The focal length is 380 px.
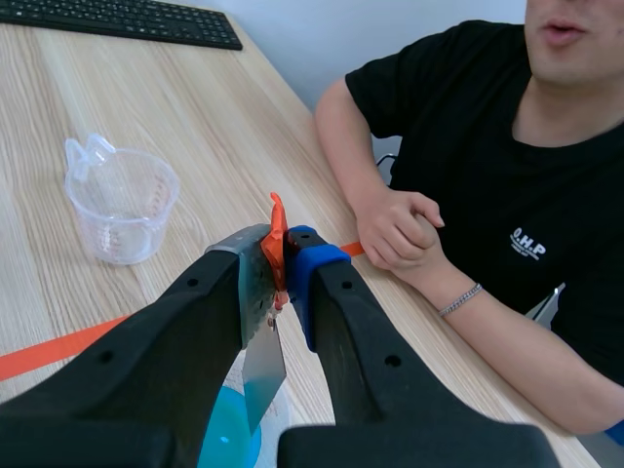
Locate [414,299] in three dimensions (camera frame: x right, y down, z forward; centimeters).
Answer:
(13.1, 9.2, 51.7)

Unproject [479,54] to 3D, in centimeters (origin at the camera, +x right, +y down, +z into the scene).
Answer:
(22.4, -24.8, 52.6)

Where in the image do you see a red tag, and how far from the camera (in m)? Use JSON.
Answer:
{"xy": [276, 243], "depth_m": 0.119}

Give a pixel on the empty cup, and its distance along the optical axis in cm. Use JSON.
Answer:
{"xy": [122, 199], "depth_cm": 40.4}

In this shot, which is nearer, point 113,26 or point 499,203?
point 499,203

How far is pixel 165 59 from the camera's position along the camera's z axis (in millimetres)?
640

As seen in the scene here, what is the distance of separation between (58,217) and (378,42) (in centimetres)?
72.3

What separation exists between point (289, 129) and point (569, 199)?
0.43 metres

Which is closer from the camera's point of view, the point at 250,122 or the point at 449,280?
the point at 449,280

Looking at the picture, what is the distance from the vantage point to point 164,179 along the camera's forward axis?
38.2 centimetres

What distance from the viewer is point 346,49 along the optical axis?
2.809ft

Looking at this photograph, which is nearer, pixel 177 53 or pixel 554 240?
pixel 554 240

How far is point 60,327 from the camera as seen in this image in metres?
0.33

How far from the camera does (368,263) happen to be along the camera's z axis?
525mm

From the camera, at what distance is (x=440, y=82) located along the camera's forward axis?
562 mm

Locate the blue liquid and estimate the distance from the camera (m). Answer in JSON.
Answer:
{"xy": [226, 429], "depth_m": 0.312}

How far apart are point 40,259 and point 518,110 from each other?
0.58m

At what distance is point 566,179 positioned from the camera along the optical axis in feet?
1.57

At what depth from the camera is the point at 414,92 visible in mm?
592

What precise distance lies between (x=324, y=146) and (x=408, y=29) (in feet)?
1.25
